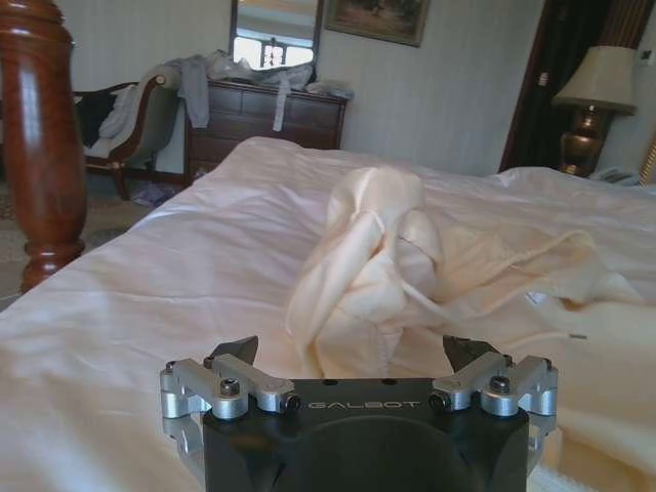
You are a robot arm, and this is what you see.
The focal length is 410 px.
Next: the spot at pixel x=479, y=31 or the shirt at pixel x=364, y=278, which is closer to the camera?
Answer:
shirt at pixel x=364, y=278
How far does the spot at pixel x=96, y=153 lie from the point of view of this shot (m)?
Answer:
2.685
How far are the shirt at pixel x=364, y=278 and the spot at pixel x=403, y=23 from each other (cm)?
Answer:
364.5
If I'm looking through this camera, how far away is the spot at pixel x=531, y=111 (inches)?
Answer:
137.1
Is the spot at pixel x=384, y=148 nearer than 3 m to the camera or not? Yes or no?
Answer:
no
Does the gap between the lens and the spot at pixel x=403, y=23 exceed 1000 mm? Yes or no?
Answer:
yes
